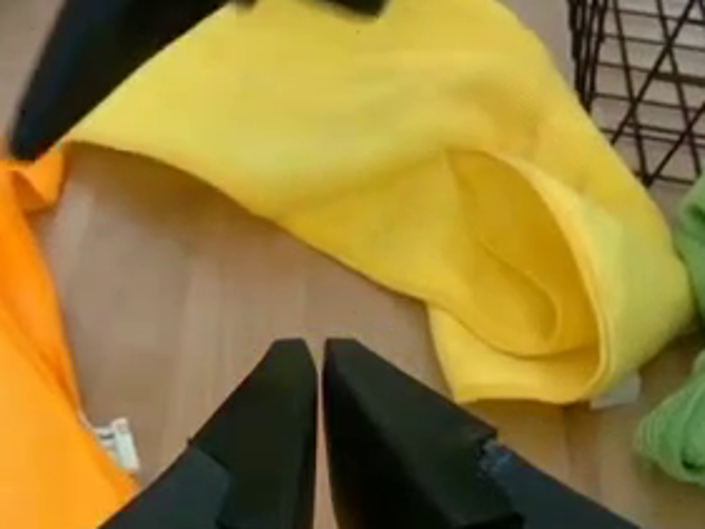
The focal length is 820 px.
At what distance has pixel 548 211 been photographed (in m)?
0.305

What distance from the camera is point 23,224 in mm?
302

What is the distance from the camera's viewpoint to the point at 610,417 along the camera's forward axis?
0.307 metres

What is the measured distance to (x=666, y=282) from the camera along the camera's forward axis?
1.032 ft

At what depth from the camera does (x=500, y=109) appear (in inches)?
14.20

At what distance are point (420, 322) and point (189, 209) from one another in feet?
0.359

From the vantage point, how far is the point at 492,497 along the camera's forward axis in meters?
0.067

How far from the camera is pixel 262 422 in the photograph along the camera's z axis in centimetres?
7.9

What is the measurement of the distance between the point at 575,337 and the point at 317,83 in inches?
7.09

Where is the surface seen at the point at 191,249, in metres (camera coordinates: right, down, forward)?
(-0.067, -0.006, 0.332)

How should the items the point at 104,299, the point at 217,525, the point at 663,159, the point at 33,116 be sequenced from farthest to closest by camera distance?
the point at 663,159, the point at 104,299, the point at 33,116, the point at 217,525

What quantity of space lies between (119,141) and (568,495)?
30.9 centimetres

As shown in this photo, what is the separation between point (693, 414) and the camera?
25.8 cm

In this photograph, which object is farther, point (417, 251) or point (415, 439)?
point (417, 251)

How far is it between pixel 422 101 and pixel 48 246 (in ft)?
0.566

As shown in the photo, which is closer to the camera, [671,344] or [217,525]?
[217,525]

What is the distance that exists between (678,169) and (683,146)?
0.059ft

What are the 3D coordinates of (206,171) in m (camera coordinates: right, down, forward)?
(-0.061, -0.038, 0.331)

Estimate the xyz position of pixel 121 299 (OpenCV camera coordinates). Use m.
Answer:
(-0.091, 0.014, 0.310)

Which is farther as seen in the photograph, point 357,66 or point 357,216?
point 357,66

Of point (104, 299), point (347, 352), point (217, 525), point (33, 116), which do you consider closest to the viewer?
point (217, 525)

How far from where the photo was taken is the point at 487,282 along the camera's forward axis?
12.72 inches

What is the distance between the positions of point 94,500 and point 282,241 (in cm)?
14.0
